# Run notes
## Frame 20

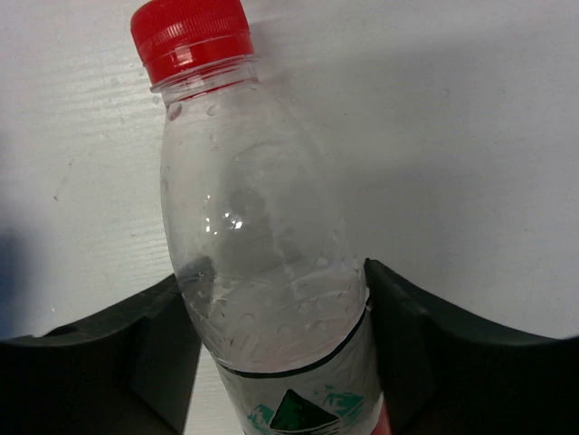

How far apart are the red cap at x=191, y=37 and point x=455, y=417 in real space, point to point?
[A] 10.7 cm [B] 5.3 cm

A

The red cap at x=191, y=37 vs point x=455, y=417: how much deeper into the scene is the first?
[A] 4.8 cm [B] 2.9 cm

B

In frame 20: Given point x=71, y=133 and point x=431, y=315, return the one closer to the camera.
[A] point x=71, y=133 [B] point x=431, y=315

B

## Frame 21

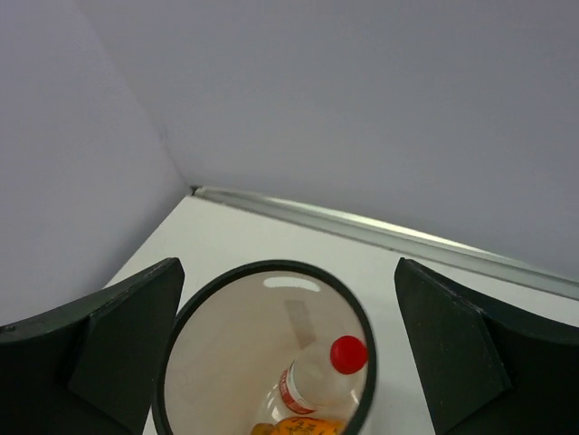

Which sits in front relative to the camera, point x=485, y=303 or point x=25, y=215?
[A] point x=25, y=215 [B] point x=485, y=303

B

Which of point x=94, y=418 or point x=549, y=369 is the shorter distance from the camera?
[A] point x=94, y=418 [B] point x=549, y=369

B

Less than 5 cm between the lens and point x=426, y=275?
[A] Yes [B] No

B

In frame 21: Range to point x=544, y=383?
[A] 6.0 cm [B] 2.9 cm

A

